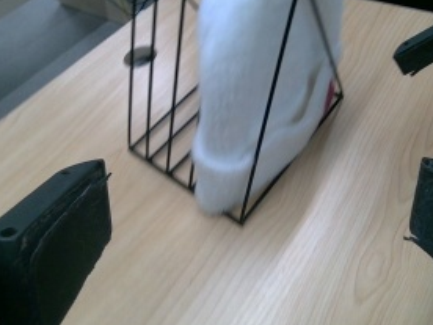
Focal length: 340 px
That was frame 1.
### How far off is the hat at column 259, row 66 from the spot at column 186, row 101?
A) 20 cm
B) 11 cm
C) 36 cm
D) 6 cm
A

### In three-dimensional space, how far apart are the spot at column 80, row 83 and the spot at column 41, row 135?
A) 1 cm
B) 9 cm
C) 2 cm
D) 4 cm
B

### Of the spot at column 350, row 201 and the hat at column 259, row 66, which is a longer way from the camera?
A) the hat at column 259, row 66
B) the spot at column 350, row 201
B

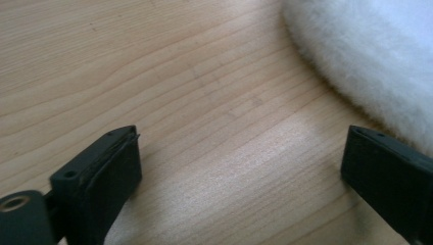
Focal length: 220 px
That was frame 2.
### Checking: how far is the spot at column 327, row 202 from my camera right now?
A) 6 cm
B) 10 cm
B

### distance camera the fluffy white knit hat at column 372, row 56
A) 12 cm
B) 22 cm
A

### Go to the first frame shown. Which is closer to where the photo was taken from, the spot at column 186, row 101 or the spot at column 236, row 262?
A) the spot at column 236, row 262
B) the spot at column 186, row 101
A

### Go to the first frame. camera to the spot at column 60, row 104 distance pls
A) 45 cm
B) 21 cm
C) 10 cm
A

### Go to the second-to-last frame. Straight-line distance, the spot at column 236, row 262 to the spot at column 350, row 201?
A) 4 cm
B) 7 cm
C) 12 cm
C

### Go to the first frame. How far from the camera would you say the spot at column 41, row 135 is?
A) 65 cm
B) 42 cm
B

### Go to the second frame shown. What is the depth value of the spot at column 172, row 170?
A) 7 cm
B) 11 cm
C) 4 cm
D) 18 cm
B

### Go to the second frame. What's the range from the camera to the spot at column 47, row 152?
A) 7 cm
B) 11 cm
B

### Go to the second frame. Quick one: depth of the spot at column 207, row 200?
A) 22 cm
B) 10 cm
B

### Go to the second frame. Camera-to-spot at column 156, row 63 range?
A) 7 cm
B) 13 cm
B

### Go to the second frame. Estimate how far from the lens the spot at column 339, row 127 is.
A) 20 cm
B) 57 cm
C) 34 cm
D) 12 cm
D

